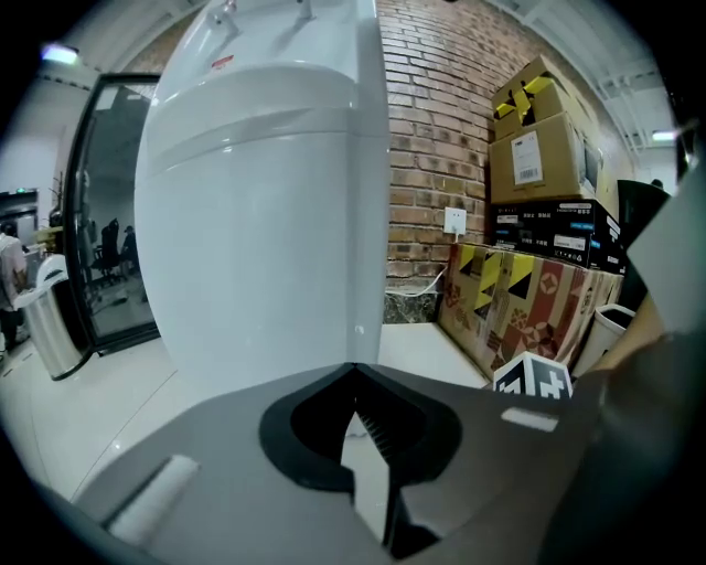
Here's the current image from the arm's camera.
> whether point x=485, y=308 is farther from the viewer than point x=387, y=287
no
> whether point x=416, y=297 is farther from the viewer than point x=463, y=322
yes
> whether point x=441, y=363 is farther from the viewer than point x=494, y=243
no
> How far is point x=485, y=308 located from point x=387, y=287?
31.2 cm
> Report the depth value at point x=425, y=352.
43.8 cm
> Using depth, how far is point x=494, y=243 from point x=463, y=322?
34.1 cm
